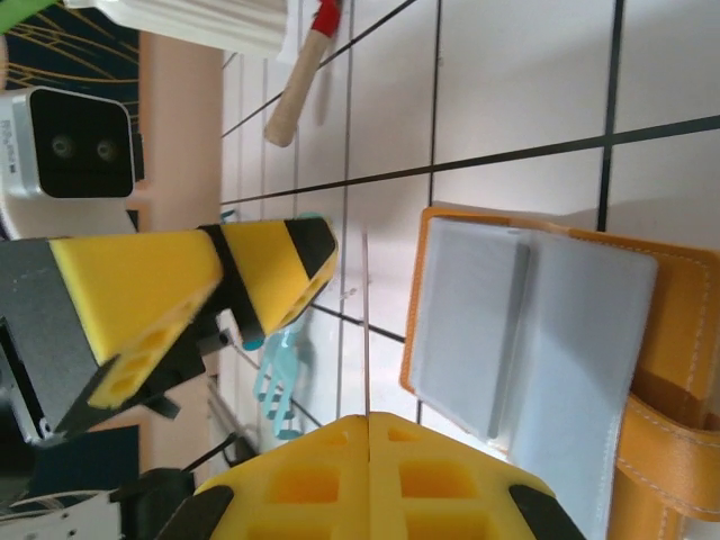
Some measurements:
<question>depth from camera for point (111, 17)
Report lengths in centimetres. Reply in plain English.</question>
<answer>Looks like 38.2 cm.</answer>
<question>How far back from the lens is point (495, 212), in centimetres? Reply in plain English.</question>
<answer>It's 20.4 cm away.</answer>
<question>Find the distance between point (558, 117) and point (111, 17). Report lengths in centimetres. Reply in plain English.</question>
<answer>roughly 39.4 cm</answer>
<question>Work out how far point (338, 78) is from point (235, 125). Report lengths in centimetres. Reply in plain English.</question>
<answer>Close to 30.6 cm.</answer>
<question>Quick one: depth of point (558, 117), in centimetres? Reply in plain English.</question>
<answer>I'd estimate 17.5 cm.</answer>
<question>the camera and point (235, 125) more than 50 cm apart? True or false?</question>
<answer>True</answer>
<question>I'd like to know the distance between point (495, 212) and point (63, 134). Report lengths in centimetres. Reply in plain English.</question>
<answer>Estimated: 18.5 cm.</answer>
